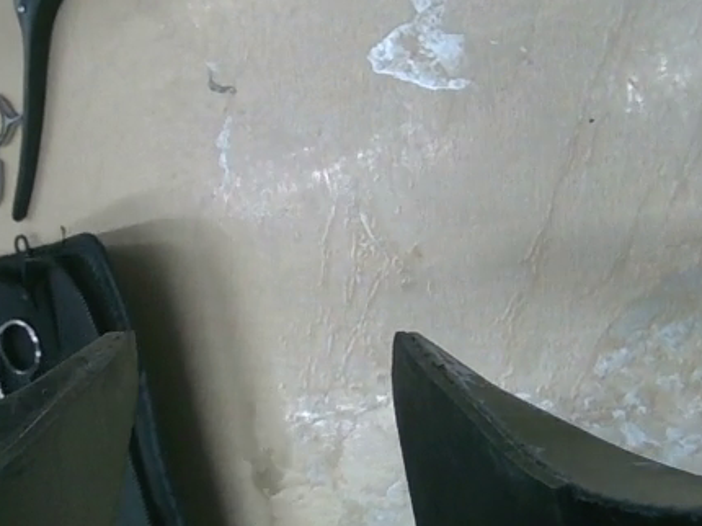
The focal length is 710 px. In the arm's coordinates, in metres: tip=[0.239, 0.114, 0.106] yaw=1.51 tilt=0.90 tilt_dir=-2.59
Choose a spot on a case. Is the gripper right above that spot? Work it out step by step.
Case: pixel (110, 301)
Spot straight below the gripper: (437, 283)
Offset right in the image ≈ -0.129 m
Offset up in the image ≈ -0.019 m
Image right, in the arm's axes = (cos(yaw), sin(yaw)) = (cos(1.51), sin(1.51)) = (0.061, 0.998)
Image up, in the arm's axes = (-sin(yaw), cos(yaw)) = (-0.998, 0.061)
Move = offset right × image right + offset up × image up = -0.129 × (0.061, 0.998) + (-0.019) × (-0.998, 0.061) = (0.011, -0.130) m
Target = tip + move = (0.239, 0.114) + (0.011, -0.130) = (0.250, -0.016) m
Distance to move = √(0.011² + (-0.130)²) = 0.130 m
Lined up (within 0.02 m)? 0.130 ≥ 0.02, so no
